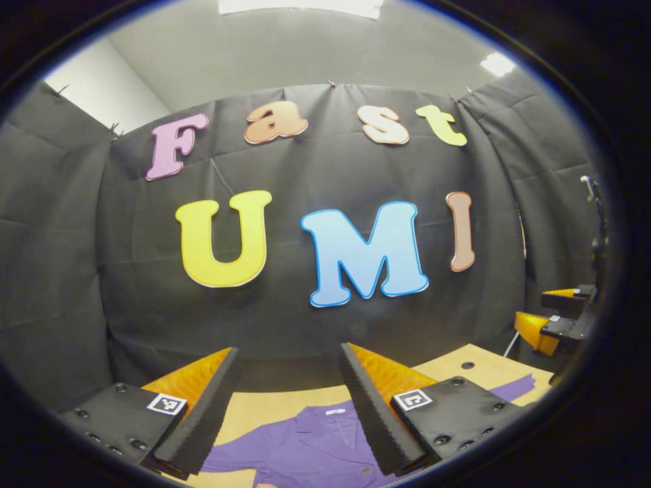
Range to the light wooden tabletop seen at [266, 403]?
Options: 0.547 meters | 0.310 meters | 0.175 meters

0.547 meters

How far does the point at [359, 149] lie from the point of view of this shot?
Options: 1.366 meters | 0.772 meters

0.772 meters

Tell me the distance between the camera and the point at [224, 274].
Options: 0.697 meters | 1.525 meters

0.697 meters

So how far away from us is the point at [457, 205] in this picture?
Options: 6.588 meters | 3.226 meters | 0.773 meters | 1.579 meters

0.773 meters

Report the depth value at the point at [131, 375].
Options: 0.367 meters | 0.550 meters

0.550 meters

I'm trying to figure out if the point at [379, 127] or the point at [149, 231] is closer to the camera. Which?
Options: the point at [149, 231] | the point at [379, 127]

the point at [149, 231]

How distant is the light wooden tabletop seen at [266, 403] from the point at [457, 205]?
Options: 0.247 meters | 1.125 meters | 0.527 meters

1.125 meters

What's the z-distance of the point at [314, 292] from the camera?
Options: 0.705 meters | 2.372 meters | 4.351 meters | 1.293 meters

0.705 meters

